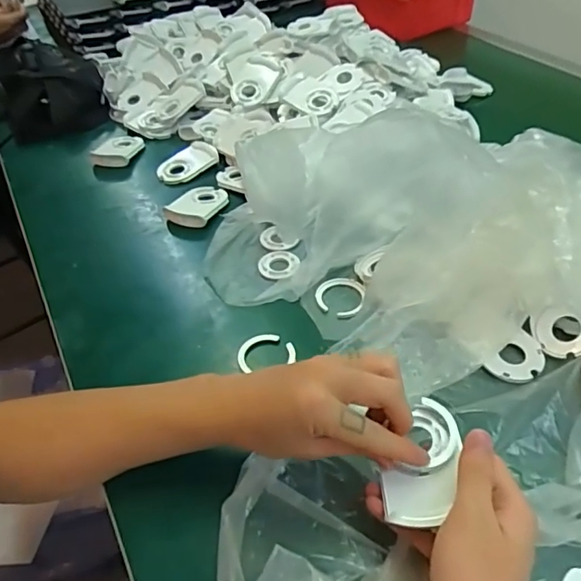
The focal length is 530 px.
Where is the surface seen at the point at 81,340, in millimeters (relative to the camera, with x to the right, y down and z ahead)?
(-195, 47, 499)

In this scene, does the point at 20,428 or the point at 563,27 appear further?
the point at 563,27

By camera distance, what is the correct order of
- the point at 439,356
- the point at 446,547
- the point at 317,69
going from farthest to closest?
1. the point at 317,69
2. the point at 439,356
3. the point at 446,547

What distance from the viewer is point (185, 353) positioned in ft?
1.63

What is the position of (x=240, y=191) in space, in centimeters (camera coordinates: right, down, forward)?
(-6.4, -12.7, 68.6)

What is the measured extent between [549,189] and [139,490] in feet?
1.25

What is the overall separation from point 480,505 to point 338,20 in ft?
2.67

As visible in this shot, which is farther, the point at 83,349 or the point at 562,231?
the point at 83,349

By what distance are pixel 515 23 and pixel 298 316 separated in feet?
4.70

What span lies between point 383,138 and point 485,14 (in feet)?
4.13

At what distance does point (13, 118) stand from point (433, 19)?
83.8cm

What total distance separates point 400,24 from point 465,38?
15.3 cm

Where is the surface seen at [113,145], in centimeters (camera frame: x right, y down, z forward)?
(-25.8, -21.2, 77.9)

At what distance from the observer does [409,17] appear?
1.11 meters

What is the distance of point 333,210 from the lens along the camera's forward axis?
554 mm

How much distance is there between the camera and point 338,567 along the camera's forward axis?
0.35m

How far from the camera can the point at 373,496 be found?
351 mm

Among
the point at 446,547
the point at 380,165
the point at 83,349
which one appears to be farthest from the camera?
the point at 380,165

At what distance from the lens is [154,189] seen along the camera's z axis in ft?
2.35

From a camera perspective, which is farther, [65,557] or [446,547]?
[65,557]

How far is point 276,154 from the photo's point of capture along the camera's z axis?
1.809ft

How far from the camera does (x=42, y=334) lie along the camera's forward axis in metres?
1.67

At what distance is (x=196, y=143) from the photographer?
0.76 metres
